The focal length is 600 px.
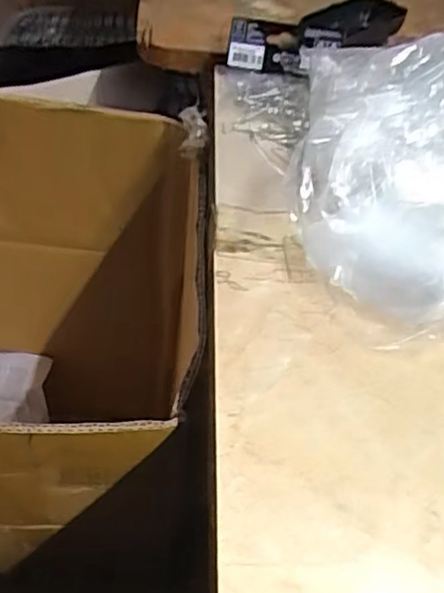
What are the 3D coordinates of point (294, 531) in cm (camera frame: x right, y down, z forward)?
(3.8, 12.0, 29.5)

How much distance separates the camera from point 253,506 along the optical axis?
0.304 meters

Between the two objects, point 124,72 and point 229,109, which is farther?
point 124,72

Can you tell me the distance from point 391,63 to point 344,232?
0.117 meters

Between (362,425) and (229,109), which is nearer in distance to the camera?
(362,425)

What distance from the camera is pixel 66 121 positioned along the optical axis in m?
0.612

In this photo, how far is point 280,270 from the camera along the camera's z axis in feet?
1.460

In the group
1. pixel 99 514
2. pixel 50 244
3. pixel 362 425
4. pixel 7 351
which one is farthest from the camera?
pixel 7 351

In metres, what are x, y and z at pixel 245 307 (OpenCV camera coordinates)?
(0.014, 0.011, 0.414)

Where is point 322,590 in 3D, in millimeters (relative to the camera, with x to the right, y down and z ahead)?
(50, 142, 273)

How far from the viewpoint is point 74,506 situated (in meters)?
0.441

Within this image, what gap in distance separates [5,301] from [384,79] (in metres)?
0.507

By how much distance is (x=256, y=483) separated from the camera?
31.4 centimetres

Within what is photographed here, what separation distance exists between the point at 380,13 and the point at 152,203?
0.272m

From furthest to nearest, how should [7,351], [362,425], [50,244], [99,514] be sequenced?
[7,351] > [50,244] > [99,514] > [362,425]

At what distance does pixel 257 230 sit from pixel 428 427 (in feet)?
0.635

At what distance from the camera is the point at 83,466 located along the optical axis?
397 millimetres

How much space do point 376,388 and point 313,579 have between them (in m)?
0.135

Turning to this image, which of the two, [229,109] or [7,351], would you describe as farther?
[7,351]

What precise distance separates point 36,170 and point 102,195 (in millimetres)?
70

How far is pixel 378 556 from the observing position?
0.290 meters

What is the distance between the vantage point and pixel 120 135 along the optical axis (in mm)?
622

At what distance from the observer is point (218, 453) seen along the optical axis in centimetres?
32.5
